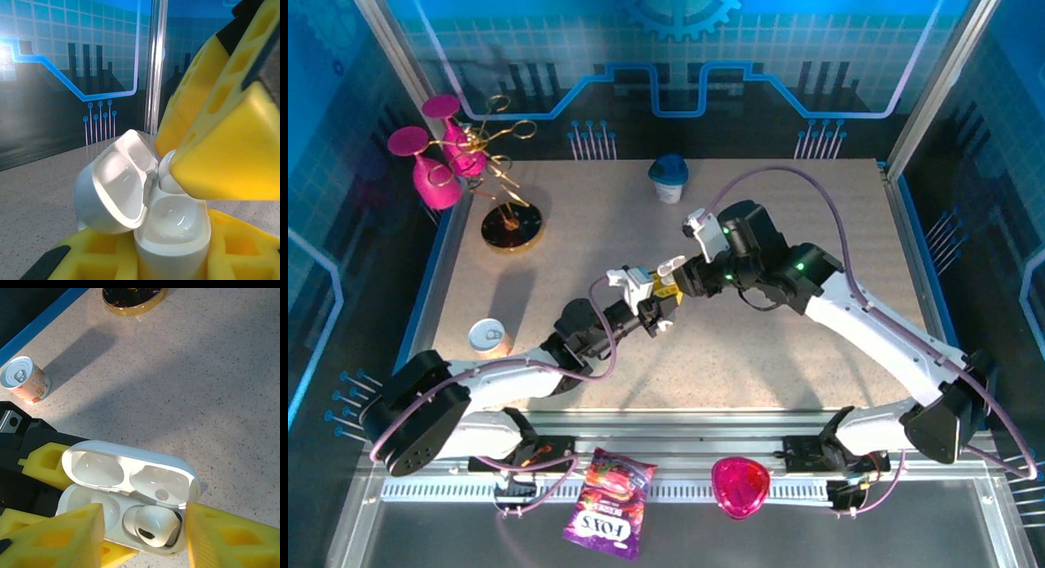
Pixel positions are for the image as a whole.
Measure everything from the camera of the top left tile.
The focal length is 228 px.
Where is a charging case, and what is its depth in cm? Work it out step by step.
Location: (171, 234)
Endpoints: (95, 158), (206, 255)
Apparent span = √((206 − 95)² + (255 − 158)²) = 147 px
Physical span ≈ 3.7 cm
Depth = focal length × physical span ÷ apparent span = 228 × 3.7 ÷ 147 = 5.7 cm
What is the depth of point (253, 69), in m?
0.051
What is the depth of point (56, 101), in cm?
59.6
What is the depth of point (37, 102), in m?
0.558
